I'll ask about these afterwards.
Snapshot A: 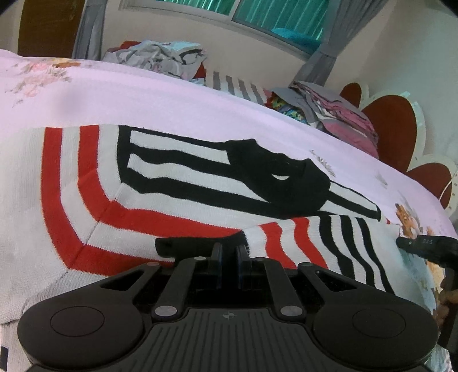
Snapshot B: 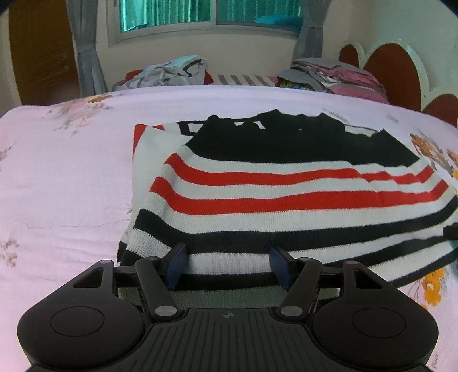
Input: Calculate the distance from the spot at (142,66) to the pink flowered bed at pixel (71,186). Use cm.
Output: ~166 centimeters
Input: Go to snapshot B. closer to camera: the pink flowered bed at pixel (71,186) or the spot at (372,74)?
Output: The pink flowered bed at pixel (71,186)
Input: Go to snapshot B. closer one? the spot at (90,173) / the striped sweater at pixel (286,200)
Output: The striped sweater at pixel (286,200)
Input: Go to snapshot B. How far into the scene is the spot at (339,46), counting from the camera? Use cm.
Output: ~139 centimeters
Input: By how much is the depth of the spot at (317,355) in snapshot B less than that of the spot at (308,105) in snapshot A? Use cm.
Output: 94 centimeters
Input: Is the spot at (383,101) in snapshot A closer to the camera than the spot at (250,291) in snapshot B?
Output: No
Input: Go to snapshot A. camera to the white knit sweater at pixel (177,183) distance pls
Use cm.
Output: ~19 centimeters
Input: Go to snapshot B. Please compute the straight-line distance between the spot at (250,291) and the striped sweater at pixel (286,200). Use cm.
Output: ~9 centimeters
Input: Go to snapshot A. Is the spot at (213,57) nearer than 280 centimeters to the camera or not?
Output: Yes
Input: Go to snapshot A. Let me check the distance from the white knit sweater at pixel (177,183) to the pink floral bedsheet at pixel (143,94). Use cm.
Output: ~18 centimeters
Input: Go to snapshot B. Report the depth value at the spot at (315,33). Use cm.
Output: ~130 centimeters
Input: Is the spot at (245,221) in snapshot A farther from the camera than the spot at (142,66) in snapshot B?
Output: No
